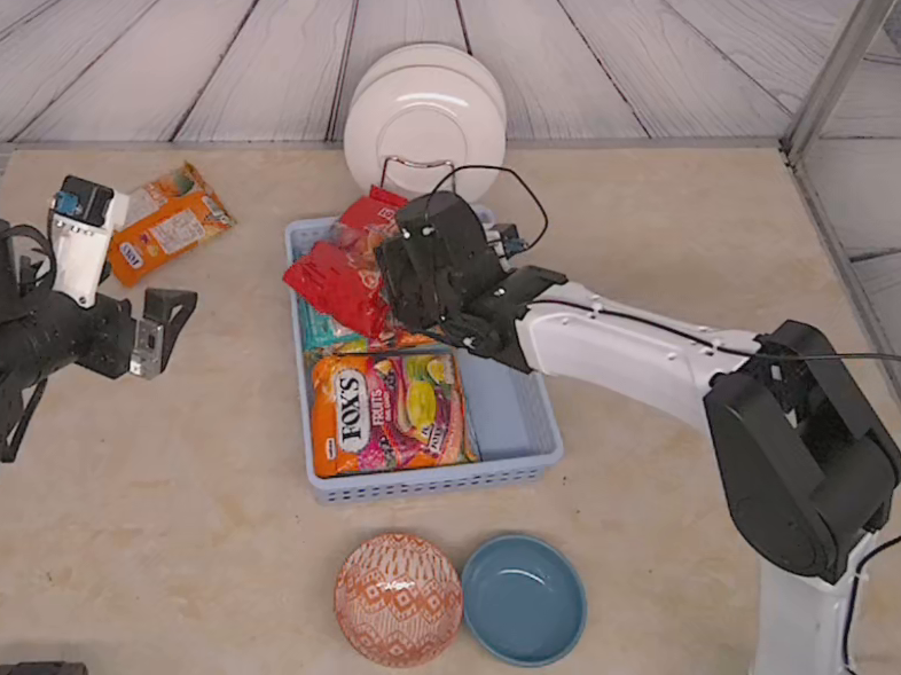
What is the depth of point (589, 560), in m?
0.869
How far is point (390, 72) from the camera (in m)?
1.045
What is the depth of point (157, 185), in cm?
116.3
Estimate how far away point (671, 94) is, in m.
1.209
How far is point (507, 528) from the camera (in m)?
0.884
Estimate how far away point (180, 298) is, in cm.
68.7
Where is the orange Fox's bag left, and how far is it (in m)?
(373, 411), 0.896 m
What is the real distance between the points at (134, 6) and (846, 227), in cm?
99.9
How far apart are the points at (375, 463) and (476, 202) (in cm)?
37.0
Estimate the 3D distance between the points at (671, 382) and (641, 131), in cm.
78.1
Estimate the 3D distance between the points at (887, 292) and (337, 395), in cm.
71.3
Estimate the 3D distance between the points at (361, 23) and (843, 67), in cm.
63.3
